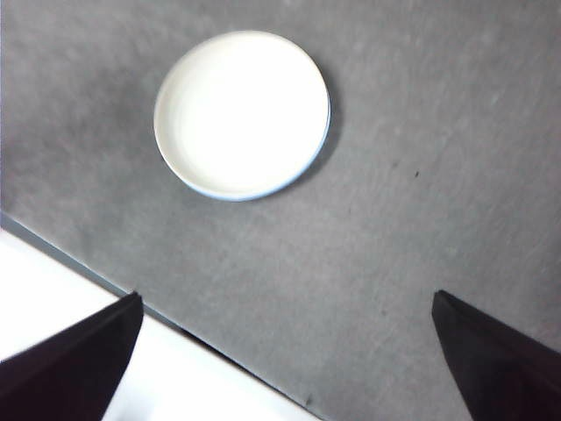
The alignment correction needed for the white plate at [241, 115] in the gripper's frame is 0.056 metres to the left and 0.005 metres up.
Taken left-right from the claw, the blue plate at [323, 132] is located 0.038 metres to the right.
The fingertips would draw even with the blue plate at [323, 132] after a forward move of 0.328 metres.
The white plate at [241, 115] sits 0.478 metres from the camera.
